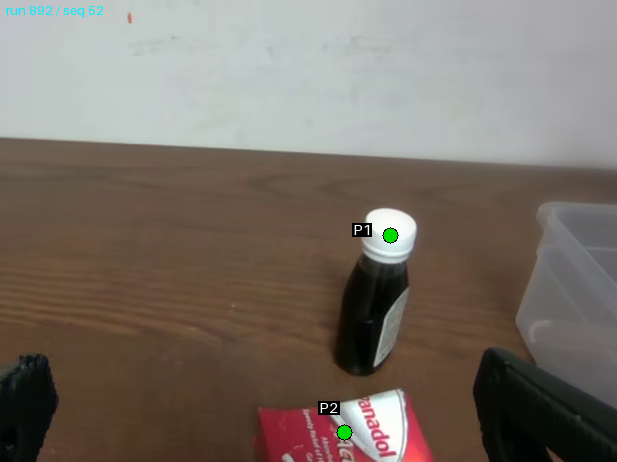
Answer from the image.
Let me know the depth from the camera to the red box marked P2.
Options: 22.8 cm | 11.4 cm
22.8 cm
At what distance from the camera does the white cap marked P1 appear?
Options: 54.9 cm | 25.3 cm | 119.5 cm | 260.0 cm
25.3 cm
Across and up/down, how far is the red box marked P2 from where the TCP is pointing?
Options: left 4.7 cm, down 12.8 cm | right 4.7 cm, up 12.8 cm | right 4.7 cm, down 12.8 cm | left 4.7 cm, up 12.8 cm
right 4.7 cm, down 12.8 cm
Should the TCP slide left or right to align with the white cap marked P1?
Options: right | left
right
